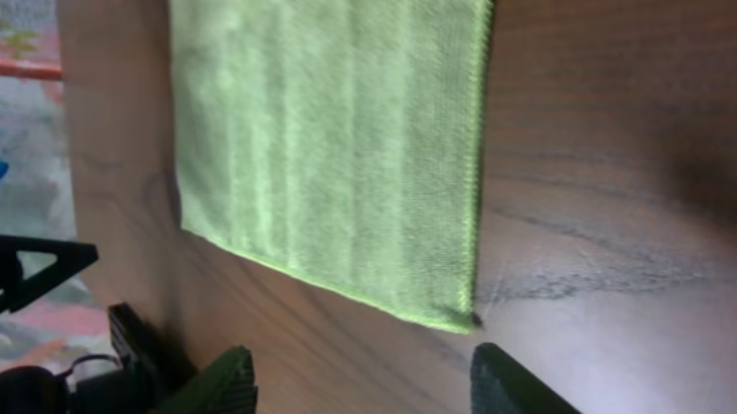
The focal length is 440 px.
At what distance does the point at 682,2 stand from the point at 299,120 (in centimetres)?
17.3

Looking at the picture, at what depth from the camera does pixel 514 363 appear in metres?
0.083

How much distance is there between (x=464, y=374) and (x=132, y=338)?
0.460 meters

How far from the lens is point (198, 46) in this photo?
32.9 cm

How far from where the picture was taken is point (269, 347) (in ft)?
0.953

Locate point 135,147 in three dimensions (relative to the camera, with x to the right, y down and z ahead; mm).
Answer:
(-262, -67, 482)

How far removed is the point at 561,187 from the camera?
5.44 inches

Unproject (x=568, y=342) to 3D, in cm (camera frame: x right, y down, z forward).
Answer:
(6.4, 4.4, 14.0)

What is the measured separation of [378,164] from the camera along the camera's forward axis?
0.197 metres

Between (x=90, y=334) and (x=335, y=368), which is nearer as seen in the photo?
(x=335, y=368)

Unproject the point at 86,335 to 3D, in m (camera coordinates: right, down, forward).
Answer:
(-0.749, 0.341, 1.121)

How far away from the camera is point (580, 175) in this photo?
13.3 centimetres

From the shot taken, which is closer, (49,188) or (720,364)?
(720,364)

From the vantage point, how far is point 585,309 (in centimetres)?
13.6

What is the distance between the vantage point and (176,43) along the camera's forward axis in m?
0.360

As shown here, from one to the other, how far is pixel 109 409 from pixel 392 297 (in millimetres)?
365

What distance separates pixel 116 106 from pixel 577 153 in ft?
1.798

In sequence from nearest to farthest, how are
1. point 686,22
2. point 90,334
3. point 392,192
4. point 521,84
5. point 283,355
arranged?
point 686,22
point 521,84
point 392,192
point 283,355
point 90,334

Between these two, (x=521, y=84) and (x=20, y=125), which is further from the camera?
(x=20, y=125)

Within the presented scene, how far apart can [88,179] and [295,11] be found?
64.3cm

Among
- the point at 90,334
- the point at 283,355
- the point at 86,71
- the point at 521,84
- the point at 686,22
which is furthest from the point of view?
the point at 90,334

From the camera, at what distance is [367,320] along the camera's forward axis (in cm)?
21.3

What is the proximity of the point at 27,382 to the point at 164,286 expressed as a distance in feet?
0.462
